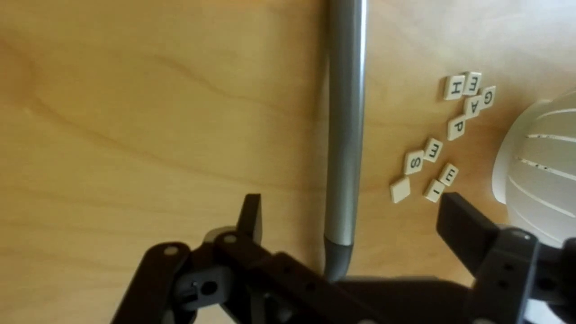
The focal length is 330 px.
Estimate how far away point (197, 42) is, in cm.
16.7
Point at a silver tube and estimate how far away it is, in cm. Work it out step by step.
Location: (339, 186)
Opposite edges: (329, 138), (362, 138)
Apparent size = 362 − 329 = 33 px
Physical size ≈ 2.0 cm
Distance from the camera = focal length × physical size / apparent size = 330 × 2.0 / 33 = 20.0 cm
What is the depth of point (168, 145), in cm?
17.6
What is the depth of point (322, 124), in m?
0.221
